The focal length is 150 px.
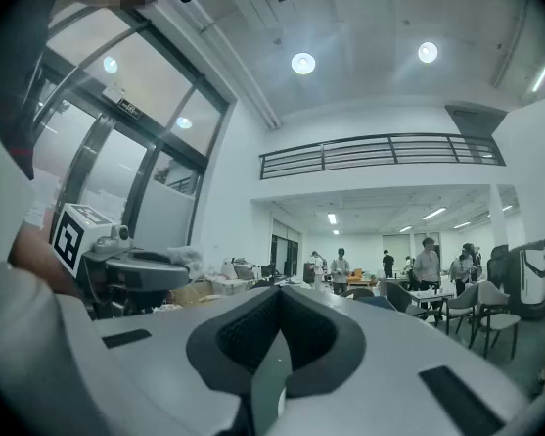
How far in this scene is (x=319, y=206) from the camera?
449.6 centimetres

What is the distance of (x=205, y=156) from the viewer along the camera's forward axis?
298.4 centimetres

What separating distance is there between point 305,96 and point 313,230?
6.244 metres

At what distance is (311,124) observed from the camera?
388.2 centimetres

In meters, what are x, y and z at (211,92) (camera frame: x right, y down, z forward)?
(-1.616, -3.232, 2.987)

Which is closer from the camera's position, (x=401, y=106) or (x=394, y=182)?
(x=394, y=182)

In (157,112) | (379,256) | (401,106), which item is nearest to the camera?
(157,112)

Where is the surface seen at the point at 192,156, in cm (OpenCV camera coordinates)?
(-164.2, -123.8, 267.8)

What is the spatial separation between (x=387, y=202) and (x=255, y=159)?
4.080 meters

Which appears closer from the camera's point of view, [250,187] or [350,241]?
[250,187]

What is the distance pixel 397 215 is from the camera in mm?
4271

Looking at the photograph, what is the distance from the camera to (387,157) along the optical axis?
267.0 centimetres

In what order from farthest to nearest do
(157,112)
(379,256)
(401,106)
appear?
(379,256)
(401,106)
(157,112)

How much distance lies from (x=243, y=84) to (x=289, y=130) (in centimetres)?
195.7

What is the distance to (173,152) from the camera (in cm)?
241.3

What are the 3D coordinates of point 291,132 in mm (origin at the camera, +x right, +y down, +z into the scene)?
(558, -2619, 4125)

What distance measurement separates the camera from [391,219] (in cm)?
482.4

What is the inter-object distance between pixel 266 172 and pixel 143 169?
2.867 meters

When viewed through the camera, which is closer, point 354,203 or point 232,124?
point 232,124

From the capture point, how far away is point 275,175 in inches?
151.31

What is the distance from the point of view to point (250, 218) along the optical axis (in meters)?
3.871

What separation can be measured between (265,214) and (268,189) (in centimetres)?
109.1

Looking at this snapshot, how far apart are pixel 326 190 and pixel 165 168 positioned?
3197 mm
